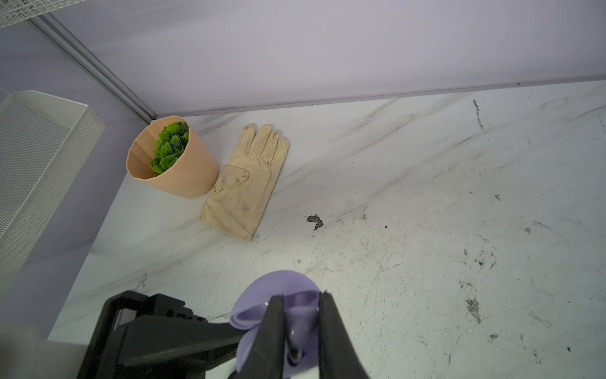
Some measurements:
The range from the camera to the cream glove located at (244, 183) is 46 centimeters.
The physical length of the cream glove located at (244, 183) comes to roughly 25 centimeters.
